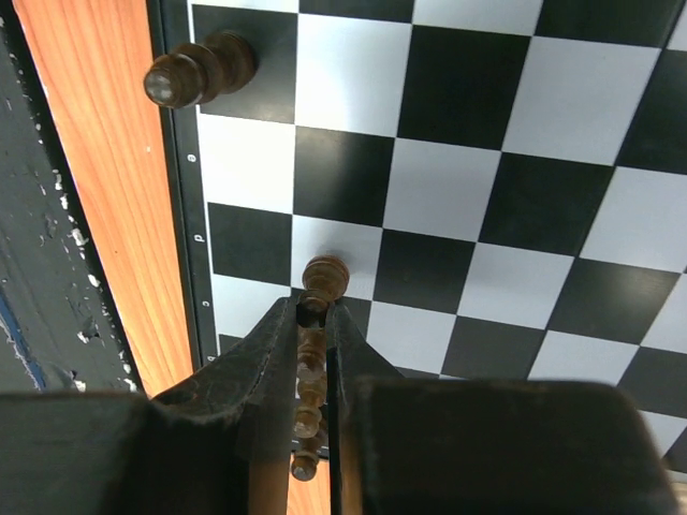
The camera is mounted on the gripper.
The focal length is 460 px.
[request] Is the spot at (56,138) in excess of 30 cm from the lens? Reply YES or NO.
[reply] NO
[request] Work out which of the spot at (396,330) and the spot at (450,98) is closer to the camera.
[reply] The spot at (450,98) is in front.
[request] How much is the distance from the spot at (311,168) to the spot at (450,98)? Give it in centimeters. Roughly is fine.
[reply] Straight line: 5 cm.
